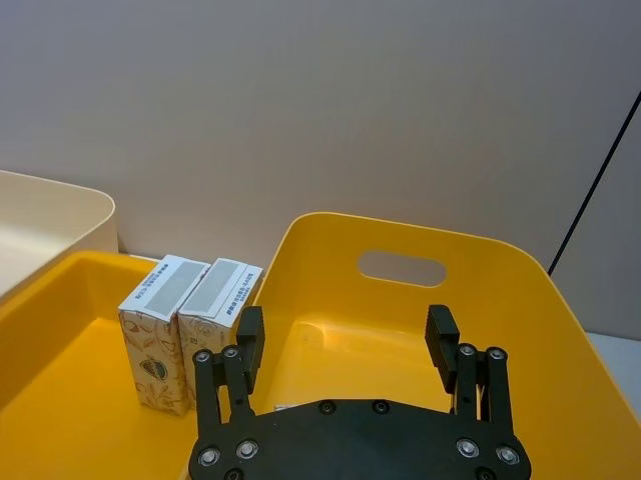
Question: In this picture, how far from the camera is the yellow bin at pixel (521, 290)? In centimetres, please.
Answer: Approx. 31.9 cm

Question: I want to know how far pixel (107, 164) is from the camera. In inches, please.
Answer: Approx. 15.9 in

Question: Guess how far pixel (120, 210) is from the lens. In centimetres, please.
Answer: Approx. 43.2 cm

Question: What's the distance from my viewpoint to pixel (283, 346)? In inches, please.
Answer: Approx. 13.7 in

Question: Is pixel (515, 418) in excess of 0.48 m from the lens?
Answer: No

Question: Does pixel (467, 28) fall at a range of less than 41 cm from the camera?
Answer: Yes

